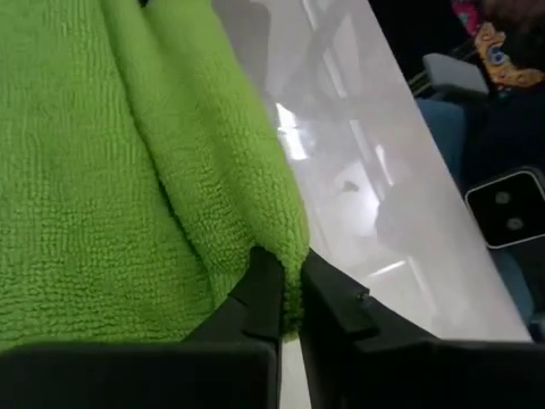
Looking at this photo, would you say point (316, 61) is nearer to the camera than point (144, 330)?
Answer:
No.
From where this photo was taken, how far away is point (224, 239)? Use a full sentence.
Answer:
Point (224, 239) appears at a camera distance of 0.112m.
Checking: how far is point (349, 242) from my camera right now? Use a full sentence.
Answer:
Point (349, 242) sits 0.173m from the camera.
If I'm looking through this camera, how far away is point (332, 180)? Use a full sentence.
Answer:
The image puts point (332, 180) at a depth of 0.184m.
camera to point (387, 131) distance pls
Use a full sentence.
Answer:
Measured from the camera, point (387, 131) is 0.243m away.
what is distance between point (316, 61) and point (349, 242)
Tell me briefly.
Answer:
Straight-line distance, point (316, 61) to point (349, 242): 0.114m.
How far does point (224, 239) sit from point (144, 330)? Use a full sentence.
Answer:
Point (144, 330) and point (224, 239) are 0.035m apart.
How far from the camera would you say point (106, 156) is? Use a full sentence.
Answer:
In this image, the depth of point (106, 156) is roughly 0.120m.
